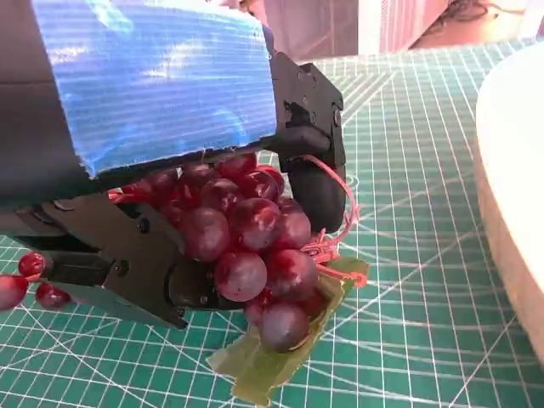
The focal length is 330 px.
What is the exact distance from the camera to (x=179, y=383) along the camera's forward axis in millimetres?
141

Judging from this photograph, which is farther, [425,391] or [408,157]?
[408,157]

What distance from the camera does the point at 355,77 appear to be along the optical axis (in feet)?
0.997

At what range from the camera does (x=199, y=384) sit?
0.140 meters

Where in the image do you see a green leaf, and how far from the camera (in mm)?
(268,361), 125 mm

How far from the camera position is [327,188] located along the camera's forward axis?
0.136 meters

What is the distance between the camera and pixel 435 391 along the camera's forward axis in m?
0.123

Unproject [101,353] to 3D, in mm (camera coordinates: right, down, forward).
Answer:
(-81, 70, 158)

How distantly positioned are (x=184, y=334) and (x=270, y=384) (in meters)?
0.053

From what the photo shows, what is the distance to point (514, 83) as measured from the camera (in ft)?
0.530

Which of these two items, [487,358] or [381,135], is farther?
[381,135]

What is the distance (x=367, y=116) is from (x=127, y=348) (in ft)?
0.723

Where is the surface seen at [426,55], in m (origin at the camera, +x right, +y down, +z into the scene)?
(0.147, -0.142, 0.312)

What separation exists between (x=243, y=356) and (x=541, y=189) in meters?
0.170

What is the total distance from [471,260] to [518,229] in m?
0.067

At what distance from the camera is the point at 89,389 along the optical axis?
0.146 meters

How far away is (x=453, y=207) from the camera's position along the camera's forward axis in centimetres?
18.2

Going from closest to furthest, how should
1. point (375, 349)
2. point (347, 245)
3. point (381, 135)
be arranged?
1. point (375, 349)
2. point (347, 245)
3. point (381, 135)
